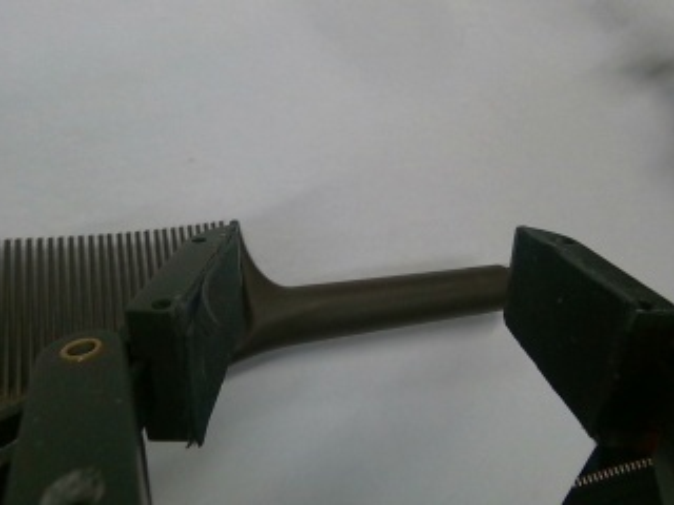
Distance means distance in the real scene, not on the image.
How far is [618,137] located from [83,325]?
1.067 feet

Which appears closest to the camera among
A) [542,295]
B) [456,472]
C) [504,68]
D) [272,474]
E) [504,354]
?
[542,295]

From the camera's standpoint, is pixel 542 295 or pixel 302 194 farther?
pixel 302 194

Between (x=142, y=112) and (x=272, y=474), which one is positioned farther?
(x=142, y=112)

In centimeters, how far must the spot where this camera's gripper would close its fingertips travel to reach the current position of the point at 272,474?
7.1

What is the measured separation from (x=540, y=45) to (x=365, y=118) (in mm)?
174

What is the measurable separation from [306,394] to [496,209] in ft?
0.44

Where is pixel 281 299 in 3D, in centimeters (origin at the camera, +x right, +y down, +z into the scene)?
(-1.8, 1.5, 14.2)

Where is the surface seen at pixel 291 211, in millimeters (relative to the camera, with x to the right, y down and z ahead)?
(-17, -16, 175)

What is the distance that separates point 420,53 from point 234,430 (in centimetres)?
21.1

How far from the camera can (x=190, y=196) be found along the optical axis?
0.524 feet

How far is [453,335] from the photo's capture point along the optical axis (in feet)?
0.61

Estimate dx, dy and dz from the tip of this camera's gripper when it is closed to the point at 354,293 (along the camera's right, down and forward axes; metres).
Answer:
(-0.002, 0.007, 0.039)

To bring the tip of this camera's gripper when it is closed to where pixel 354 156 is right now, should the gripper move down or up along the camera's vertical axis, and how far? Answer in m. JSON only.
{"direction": "up", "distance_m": 0.048}

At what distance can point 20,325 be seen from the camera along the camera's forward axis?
12.4cm

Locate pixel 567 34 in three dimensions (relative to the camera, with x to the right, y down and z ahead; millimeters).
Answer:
(166, -157, 330)

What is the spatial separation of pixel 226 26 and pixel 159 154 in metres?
0.07

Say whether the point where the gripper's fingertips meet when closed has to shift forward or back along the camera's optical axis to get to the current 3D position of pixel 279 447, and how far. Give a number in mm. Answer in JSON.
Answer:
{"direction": "forward", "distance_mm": 28}

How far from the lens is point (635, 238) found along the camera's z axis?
10.48 inches

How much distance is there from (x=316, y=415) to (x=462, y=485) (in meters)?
0.06

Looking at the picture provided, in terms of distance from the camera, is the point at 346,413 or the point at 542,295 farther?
the point at 346,413

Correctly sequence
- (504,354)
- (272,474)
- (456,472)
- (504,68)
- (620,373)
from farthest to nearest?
(504,68)
(504,354)
(456,472)
(272,474)
(620,373)

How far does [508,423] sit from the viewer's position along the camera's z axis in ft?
0.59

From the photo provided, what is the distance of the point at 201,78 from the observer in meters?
0.18

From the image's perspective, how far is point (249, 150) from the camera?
17.7 centimetres

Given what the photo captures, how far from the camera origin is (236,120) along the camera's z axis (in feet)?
0.59

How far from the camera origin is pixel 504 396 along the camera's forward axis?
184 millimetres
